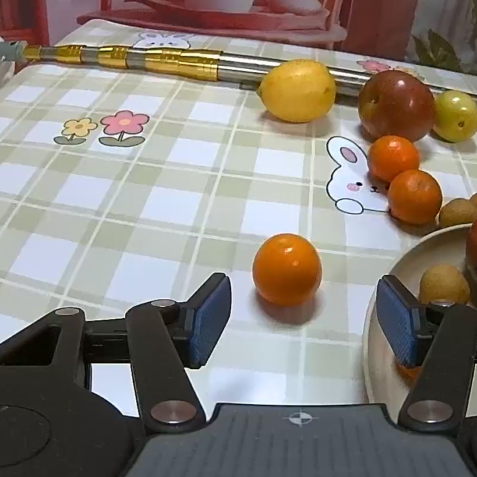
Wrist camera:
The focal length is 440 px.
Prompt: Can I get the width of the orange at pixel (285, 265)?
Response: A grasp on the orange at pixel (285, 265) requires a jaw opening of about 3.4 centimeters.

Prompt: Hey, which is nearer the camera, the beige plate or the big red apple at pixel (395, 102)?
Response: Of the beige plate and the big red apple at pixel (395, 102), nearest the camera position is the beige plate.

